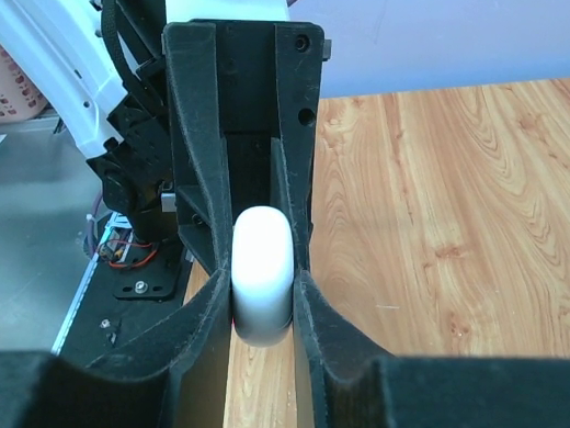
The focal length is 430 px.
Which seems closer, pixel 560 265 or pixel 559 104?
pixel 560 265

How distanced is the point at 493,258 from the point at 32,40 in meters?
0.470

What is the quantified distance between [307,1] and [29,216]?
1.616 feet

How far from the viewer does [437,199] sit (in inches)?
19.95

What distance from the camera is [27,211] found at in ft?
1.923

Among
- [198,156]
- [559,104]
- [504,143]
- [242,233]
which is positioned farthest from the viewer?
[559,104]

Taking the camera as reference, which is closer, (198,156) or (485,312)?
(198,156)

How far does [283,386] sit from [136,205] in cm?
22.7

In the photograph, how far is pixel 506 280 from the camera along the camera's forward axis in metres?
0.419

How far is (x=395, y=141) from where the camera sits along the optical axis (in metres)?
0.593

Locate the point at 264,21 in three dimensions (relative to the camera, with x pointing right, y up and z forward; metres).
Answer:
(-0.009, 0.085, 0.190)

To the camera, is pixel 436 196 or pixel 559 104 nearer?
pixel 436 196

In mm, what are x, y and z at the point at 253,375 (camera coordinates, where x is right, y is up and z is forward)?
(-29, -148, 385)

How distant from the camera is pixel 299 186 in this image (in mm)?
176

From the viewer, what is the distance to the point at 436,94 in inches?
25.84

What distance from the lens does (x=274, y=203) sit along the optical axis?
0.185 meters

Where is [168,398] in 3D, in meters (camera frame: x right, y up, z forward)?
(-0.017, -0.026, 0.060)

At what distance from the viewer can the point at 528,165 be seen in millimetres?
526

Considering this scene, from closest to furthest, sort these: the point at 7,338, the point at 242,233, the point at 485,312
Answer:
the point at 242,233 < the point at 485,312 < the point at 7,338

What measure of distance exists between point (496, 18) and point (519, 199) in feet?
0.964

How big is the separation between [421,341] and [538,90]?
1.506ft

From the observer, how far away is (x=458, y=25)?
24.67 inches

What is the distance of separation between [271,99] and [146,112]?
162 mm
